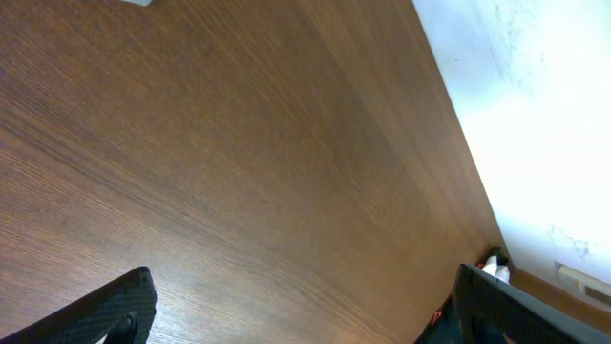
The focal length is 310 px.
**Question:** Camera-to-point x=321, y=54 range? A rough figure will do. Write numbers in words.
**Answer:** Thirty-six centimetres.

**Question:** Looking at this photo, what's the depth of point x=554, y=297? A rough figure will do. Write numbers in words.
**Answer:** Eighty-seven centimetres.

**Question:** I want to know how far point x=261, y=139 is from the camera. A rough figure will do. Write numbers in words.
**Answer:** Thirty-five centimetres.

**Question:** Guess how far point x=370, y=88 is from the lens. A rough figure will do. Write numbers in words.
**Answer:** Forty-two centimetres.

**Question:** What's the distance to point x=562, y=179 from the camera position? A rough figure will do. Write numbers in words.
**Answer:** Forty-nine centimetres.

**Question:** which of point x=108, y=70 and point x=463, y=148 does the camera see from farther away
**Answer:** Point x=463, y=148.

